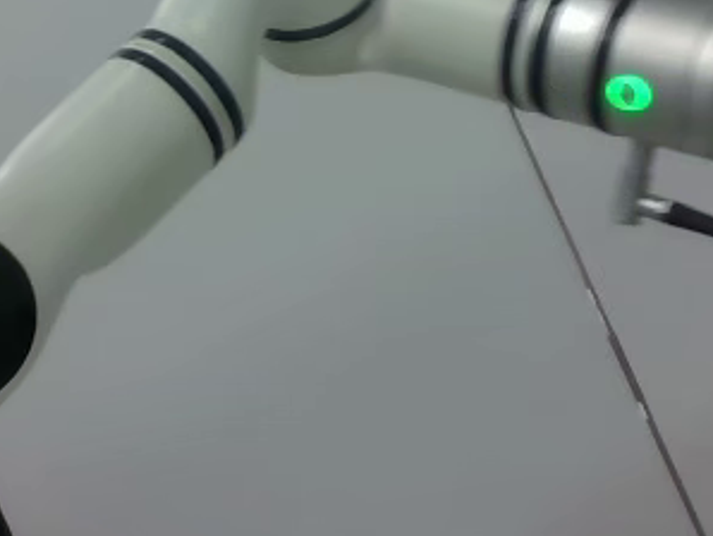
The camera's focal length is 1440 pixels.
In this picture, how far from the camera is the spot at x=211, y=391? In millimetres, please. 964
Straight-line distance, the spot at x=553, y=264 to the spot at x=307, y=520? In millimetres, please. 233
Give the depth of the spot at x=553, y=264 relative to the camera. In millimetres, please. 941
